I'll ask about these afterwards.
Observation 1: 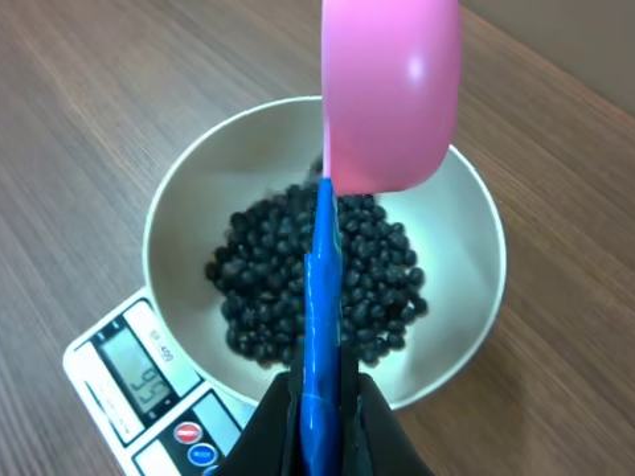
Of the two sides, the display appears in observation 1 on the left.
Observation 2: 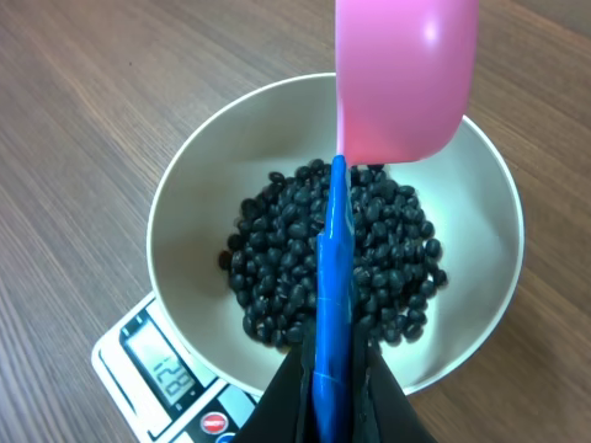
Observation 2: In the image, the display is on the left.
